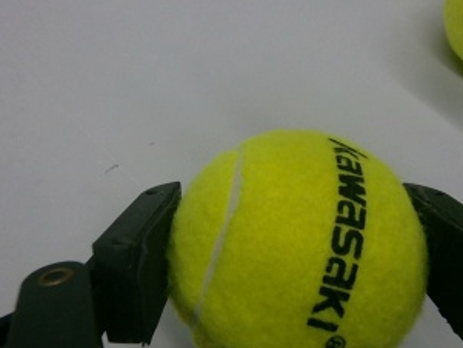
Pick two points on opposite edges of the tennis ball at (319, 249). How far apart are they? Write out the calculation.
True size ~ 5.9 cm
Edge pixels: (169, 249), (425, 249)
Apparent size = 425 - 169 = 256 px
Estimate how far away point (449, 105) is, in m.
0.16
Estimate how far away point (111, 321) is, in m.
0.07
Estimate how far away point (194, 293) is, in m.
0.07
